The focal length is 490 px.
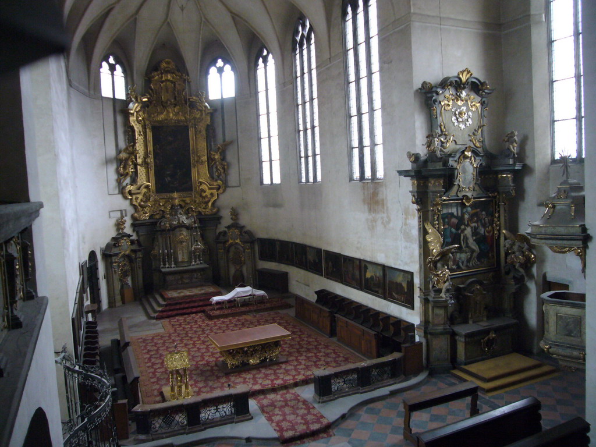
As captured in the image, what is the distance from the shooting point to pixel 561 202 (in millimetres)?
6066

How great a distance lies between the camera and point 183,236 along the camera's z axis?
1997 centimetres

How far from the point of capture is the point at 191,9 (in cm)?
1870

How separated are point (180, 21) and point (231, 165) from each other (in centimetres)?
593

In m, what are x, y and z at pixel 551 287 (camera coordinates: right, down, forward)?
(6.34, 1.59, 12.28)

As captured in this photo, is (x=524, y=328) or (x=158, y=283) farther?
(x=158, y=283)

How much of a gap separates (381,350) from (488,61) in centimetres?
796

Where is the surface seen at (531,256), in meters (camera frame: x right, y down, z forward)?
(5.39, 0.77, 11.35)

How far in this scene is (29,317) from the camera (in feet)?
10.7

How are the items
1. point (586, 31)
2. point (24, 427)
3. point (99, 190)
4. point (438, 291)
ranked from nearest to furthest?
point (24, 427) → point (586, 31) → point (438, 291) → point (99, 190)

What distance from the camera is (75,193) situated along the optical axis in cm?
1587

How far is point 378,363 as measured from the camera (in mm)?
10797

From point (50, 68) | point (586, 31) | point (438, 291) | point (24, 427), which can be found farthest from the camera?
point (438, 291)

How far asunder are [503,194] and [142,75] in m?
14.6

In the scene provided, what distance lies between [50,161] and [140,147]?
11461 millimetres

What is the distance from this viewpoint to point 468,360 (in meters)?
11.6

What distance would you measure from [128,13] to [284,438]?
15710mm

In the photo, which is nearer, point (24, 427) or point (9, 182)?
point (24, 427)

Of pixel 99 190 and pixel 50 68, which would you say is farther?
pixel 99 190

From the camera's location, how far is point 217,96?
2095cm

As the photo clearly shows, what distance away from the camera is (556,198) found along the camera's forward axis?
6211 mm

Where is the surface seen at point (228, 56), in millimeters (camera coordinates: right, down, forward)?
(-2917, -7018, 20594)

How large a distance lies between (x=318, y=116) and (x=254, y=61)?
223 inches
